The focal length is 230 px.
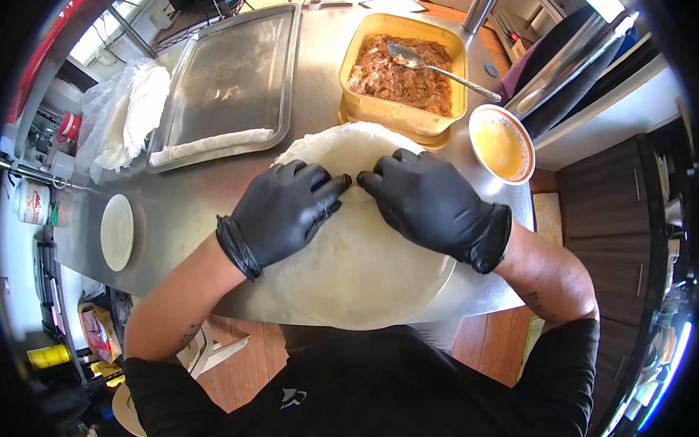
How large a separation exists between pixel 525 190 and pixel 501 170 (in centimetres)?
7.0

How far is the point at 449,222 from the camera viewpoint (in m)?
0.19

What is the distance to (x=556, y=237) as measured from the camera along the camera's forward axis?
106.0 cm

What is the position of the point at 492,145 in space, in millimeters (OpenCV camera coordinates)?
(214, -110, 288)

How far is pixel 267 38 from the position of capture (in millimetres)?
331

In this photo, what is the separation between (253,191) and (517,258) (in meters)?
0.27

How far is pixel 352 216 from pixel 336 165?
0.06 metres

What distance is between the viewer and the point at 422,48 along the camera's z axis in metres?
0.27

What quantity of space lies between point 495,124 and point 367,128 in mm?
207

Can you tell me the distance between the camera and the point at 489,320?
1030 mm

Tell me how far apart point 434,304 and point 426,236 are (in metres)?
0.31

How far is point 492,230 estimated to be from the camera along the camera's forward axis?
0.18m

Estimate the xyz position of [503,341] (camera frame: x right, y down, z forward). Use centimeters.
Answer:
(95.4, 75.4, 104.7)

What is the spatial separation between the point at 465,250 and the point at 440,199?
53 millimetres

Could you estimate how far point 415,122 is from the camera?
0.881ft

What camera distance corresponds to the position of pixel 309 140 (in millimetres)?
266

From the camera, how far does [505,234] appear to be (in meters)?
0.18

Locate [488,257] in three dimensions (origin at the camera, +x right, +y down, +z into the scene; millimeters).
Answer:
(126, 35, 182)
